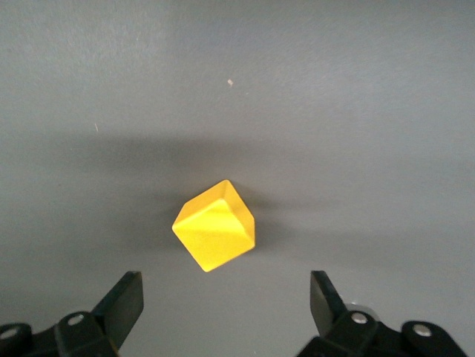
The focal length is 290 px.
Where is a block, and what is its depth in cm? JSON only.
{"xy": [214, 236], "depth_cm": 22.8}
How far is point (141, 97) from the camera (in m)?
0.249
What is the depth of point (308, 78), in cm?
24.1
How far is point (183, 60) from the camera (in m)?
0.239
